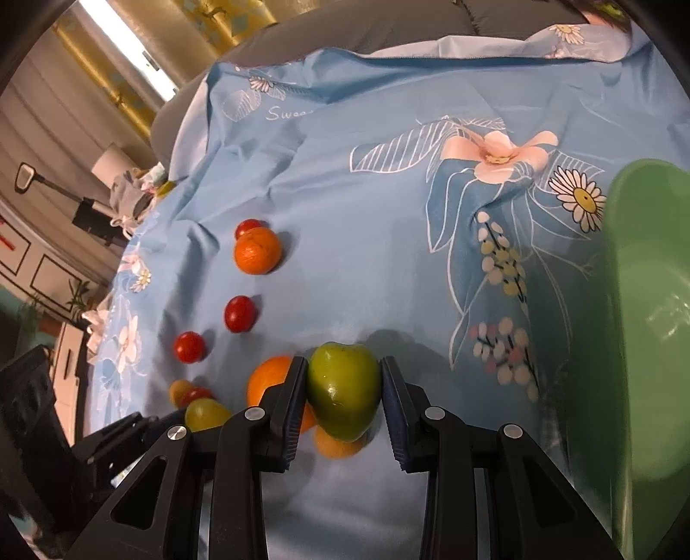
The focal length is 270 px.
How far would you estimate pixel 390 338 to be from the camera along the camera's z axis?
0.503ft

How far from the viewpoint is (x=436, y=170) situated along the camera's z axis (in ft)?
0.55

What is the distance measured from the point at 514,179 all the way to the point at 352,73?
0.36m

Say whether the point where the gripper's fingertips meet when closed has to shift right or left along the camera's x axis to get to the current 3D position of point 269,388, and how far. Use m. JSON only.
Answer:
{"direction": "left", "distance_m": 0.029}

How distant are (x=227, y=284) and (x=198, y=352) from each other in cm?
7.1

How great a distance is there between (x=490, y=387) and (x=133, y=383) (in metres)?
0.36

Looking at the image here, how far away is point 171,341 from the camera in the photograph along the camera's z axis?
21.2cm

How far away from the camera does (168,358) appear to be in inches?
8.00

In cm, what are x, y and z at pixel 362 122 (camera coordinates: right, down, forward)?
(2.4, -21.8, 28.2)

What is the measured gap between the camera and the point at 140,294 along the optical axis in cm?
31.1

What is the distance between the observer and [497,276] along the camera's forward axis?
11.0cm

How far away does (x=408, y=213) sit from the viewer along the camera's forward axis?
188 mm

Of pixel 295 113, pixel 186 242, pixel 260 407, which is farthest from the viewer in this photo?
pixel 295 113

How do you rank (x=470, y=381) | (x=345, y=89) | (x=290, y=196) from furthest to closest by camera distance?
(x=345, y=89) → (x=290, y=196) → (x=470, y=381)

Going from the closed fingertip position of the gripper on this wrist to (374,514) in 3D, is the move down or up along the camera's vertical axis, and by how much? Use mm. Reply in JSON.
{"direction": "down", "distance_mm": 75}

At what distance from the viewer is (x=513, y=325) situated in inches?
3.74

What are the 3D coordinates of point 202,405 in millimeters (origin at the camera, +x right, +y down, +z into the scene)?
(-88, 68, 139)

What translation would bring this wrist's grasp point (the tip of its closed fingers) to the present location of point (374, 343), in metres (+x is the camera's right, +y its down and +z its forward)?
(0.018, -0.008, 0.026)

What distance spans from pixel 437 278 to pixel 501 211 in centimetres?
5.9

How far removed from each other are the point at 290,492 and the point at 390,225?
19.4cm

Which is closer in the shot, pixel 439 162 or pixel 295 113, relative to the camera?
pixel 439 162

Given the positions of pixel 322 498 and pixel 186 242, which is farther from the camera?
pixel 186 242

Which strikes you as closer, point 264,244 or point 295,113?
point 264,244

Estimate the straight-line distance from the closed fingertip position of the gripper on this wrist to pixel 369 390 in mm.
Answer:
28

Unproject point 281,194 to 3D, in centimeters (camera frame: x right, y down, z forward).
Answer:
(-5.8, -9.6, 23.4)

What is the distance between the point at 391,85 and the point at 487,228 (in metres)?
0.37

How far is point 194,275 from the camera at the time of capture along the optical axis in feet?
0.82
